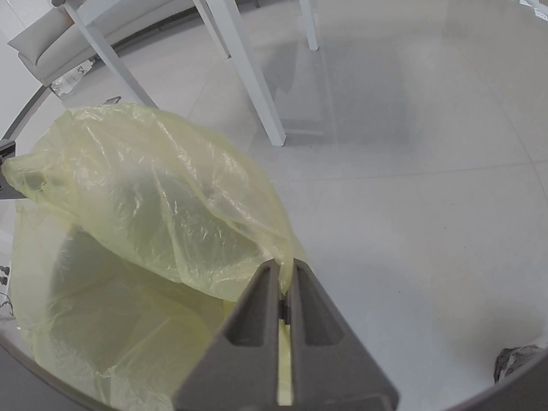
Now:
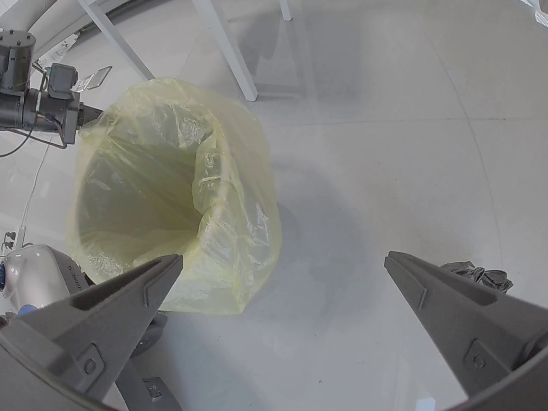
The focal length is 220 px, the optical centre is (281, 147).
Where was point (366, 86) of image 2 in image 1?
[417, 127]
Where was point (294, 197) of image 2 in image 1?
[339, 278]
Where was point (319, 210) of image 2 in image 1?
[373, 295]
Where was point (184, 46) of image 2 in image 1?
[197, 78]
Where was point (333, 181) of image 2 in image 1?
[390, 255]
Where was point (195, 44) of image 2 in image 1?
[210, 76]
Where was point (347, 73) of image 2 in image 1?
[393, 111]
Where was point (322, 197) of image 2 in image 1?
[376, 278]
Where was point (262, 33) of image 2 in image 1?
[286, 65]
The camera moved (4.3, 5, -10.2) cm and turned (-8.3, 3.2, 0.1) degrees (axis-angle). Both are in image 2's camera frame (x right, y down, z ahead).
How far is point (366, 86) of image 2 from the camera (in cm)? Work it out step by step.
Same point in image 1: (417, 127)
Lens distortion: too large to triangulate
Depth by eye: about 50.1 cm
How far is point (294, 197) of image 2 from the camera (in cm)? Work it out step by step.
Same point in image 1: (339, 278)
Lens distortion: too large to triangulate
Depth by eye: about 41.4 cm
